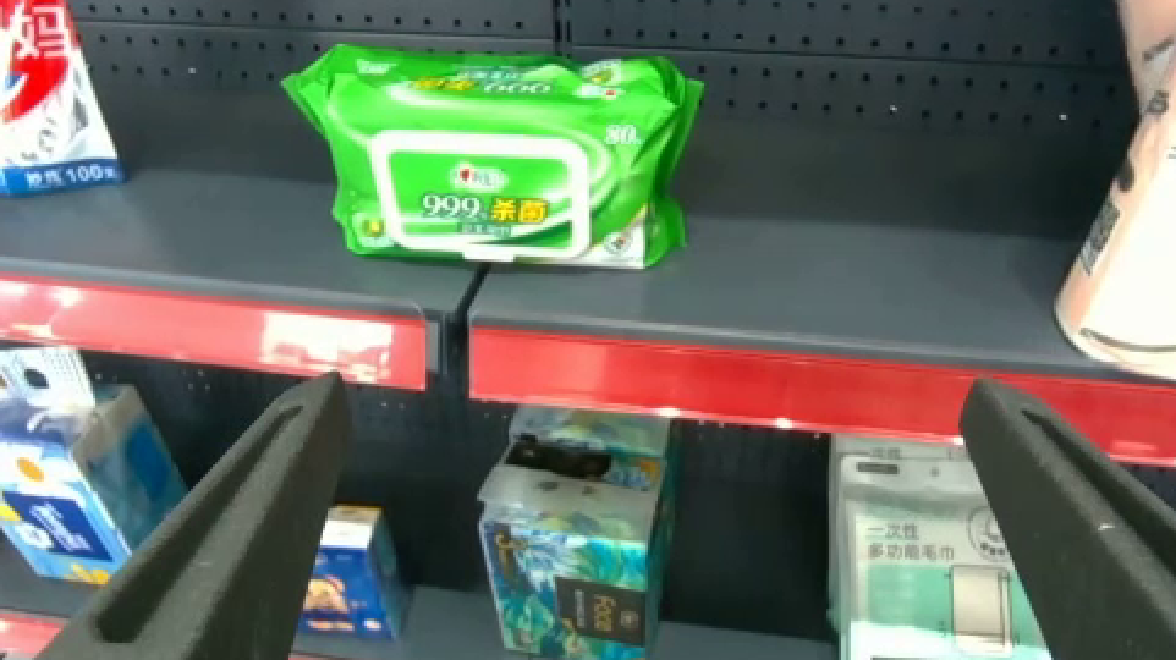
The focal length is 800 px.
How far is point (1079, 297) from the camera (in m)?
0.410
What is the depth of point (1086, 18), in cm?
53.9
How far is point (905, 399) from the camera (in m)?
0.414
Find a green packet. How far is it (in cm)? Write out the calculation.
Pixel: (507, 152)
Edges: (330, 149), (675, 165)
Span in pixels = sqrt((675 - 330)**2 + (165 - 149)**2) = 345 px
Real span ~ 18.4 cm
Depth = focal length * real span / span in pixels = 800 * 18.4 / 345 = 42.7 cm
